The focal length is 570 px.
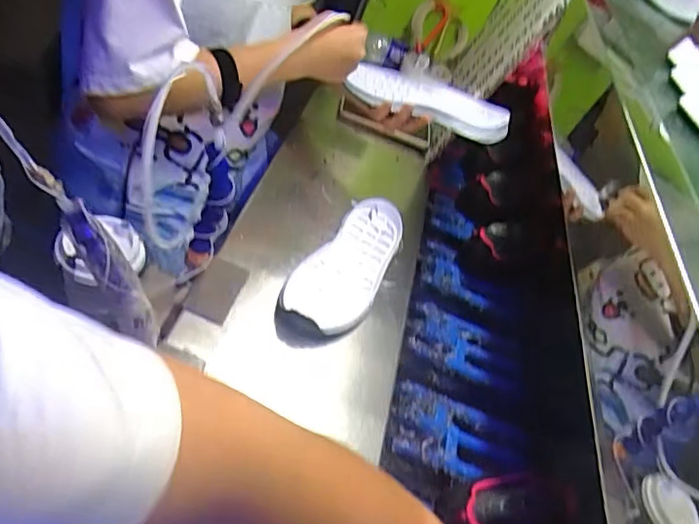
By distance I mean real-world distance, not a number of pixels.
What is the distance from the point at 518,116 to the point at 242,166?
552 mm

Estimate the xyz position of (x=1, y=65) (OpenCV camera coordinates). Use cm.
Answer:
(-57.0, -32.2, 93.2)

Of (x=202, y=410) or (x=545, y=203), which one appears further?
(x=545, y=203)

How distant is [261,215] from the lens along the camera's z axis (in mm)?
818

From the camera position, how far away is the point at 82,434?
0.194m

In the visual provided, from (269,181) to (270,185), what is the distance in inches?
0.59

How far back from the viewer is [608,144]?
123.3cm

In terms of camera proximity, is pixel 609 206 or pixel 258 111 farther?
pixel 609 206

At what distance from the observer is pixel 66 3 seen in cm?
75.1

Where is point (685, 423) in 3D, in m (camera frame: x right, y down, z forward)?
(0.517, 0.248, 0.869)

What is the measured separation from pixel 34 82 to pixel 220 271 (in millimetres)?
532

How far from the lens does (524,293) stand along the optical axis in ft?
2.808

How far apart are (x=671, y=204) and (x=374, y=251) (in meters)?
0.812

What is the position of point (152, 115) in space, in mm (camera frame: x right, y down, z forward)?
(-154, -115, 445)

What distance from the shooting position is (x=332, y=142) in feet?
3.710

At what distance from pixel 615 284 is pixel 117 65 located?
0.860m

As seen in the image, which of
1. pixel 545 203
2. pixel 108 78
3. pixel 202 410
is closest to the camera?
pixel 202 410

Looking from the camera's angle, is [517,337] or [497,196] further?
[497,196]

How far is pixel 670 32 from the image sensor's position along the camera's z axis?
0.871 metres

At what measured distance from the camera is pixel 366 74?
3.046 ft

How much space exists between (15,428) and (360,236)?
24.63 inches

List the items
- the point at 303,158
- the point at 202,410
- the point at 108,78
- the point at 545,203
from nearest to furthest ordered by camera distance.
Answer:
1. the point at 202,410
2. the point at 108,78
3. the point at 545,203
4. the point at 303,158

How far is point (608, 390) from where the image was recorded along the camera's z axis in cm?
102.3
